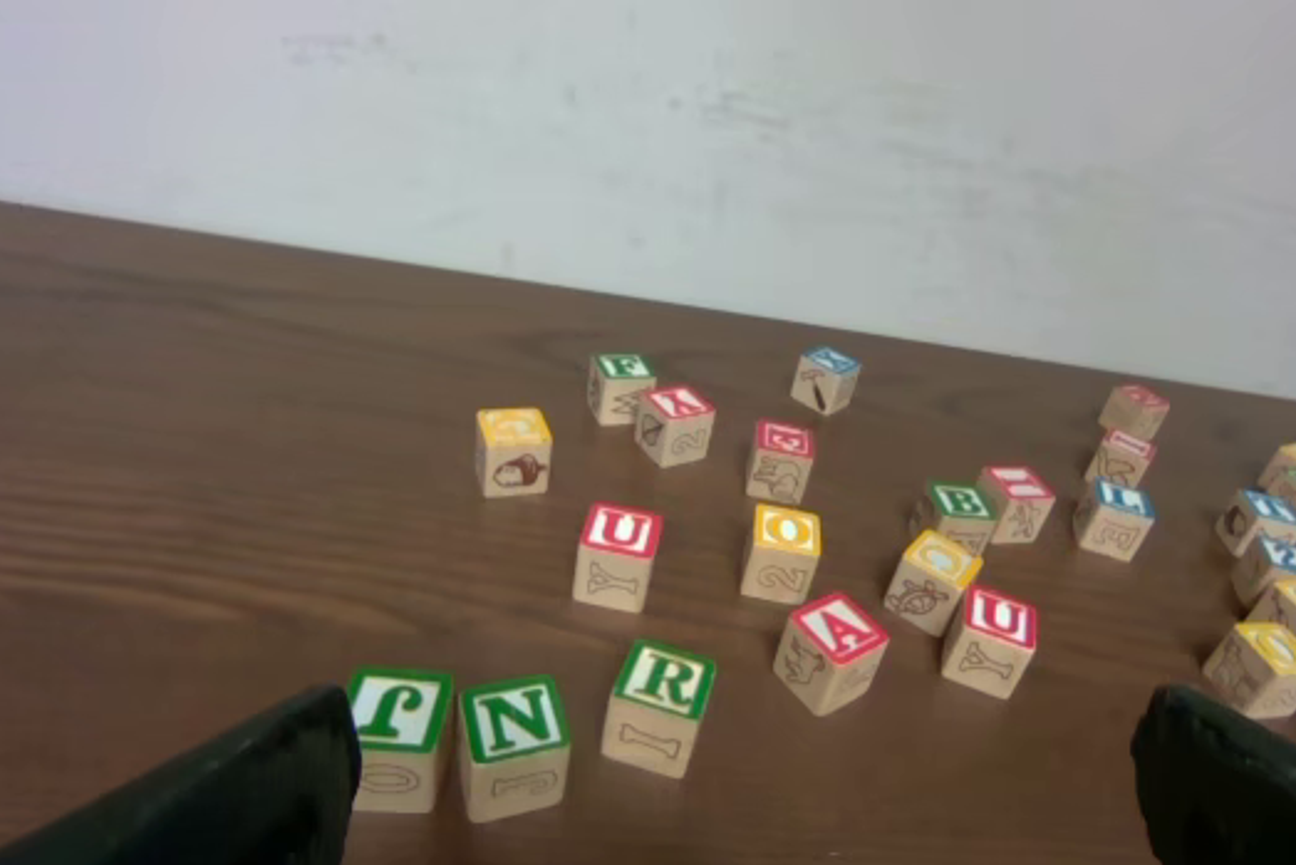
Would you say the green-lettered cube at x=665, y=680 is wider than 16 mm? Yes.
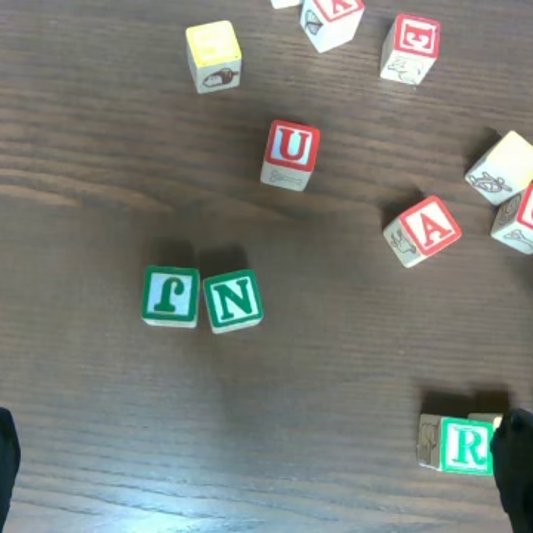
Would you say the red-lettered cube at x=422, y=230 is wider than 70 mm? No.
